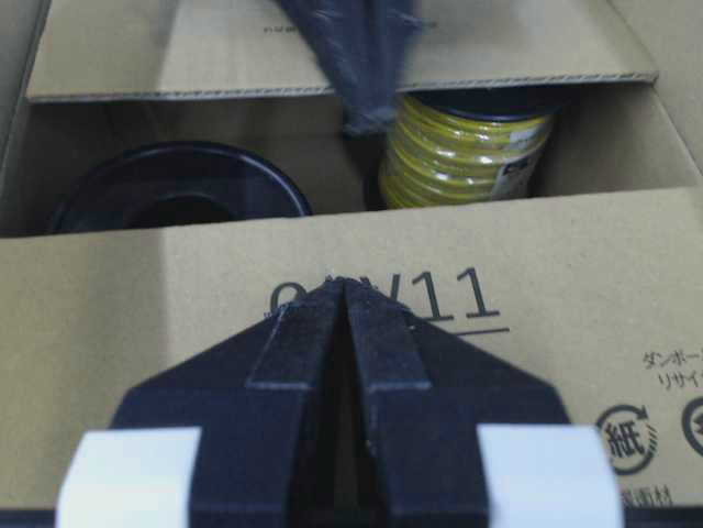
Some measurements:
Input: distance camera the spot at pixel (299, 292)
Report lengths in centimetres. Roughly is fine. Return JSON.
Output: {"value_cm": 17}
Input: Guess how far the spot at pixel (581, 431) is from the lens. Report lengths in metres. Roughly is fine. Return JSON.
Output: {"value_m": 0.08}
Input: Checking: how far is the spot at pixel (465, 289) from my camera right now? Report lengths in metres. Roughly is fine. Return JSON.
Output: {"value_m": 0.17}
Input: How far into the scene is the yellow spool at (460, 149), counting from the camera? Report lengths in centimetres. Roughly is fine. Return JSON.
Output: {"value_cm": 26}
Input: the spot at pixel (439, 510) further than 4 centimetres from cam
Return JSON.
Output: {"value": true}
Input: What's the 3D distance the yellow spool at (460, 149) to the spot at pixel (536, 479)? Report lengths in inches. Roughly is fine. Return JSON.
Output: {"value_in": 8}
